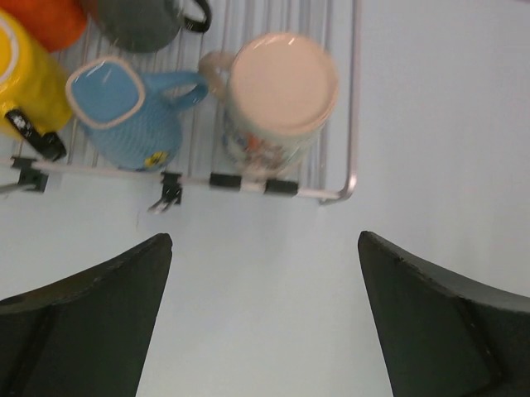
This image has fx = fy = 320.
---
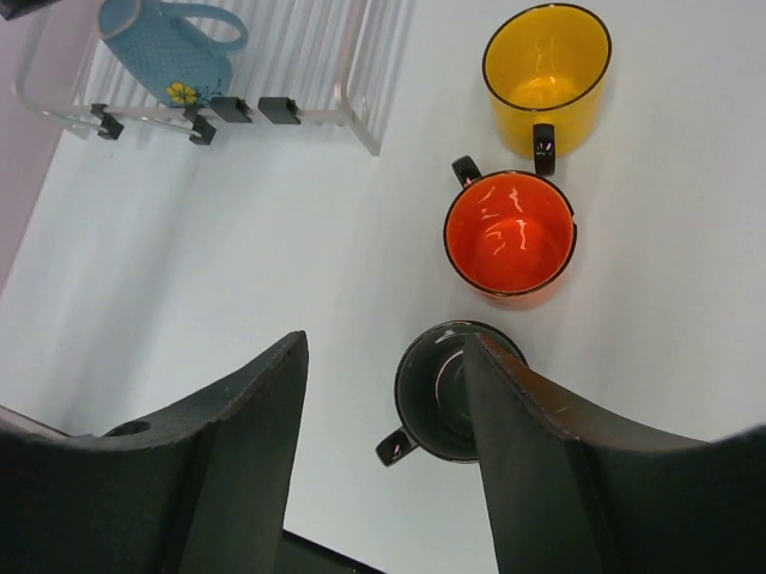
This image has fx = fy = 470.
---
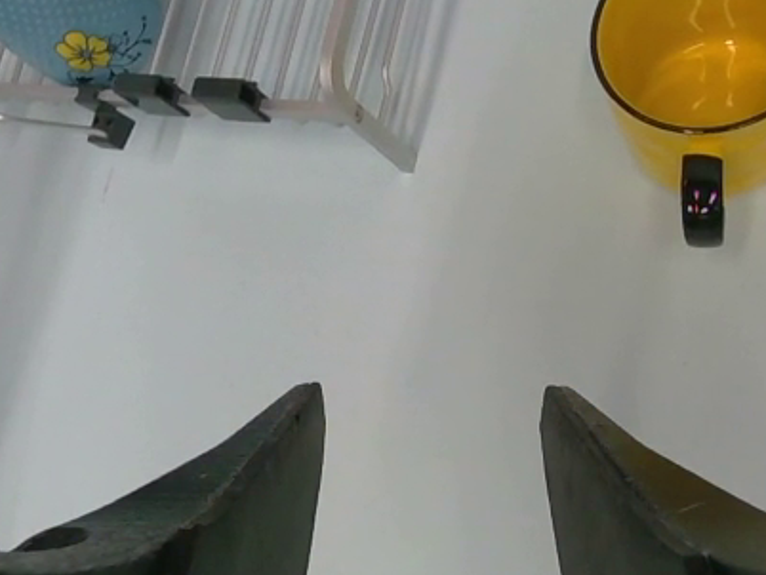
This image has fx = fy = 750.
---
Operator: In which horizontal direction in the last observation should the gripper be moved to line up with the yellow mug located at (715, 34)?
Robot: Right.
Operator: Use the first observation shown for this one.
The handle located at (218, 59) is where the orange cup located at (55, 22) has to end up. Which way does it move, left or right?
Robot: Right.
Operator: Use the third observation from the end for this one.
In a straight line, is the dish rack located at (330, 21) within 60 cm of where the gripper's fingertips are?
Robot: Yes.
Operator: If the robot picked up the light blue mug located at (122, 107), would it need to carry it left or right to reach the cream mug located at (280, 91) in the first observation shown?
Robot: Right.
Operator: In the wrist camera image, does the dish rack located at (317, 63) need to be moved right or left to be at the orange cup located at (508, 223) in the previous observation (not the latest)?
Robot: Right.
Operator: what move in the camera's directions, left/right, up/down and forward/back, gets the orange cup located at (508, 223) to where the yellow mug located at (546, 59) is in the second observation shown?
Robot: 2.8 cm to the right, 13.1 cm up, 0.8 cm back.
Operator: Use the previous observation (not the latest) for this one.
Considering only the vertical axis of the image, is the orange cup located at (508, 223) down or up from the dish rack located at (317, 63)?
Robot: Down.
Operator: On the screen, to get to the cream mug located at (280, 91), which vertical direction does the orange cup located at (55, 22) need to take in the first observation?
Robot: Down.
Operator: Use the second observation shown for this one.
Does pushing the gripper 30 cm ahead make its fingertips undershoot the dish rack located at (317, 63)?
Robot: Yes.
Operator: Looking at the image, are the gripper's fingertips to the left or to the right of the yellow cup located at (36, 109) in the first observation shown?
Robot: Right.
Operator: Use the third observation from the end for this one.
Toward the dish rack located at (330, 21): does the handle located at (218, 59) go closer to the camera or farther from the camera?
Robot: Farther.
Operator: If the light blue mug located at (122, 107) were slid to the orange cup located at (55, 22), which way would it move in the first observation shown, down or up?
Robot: Up.
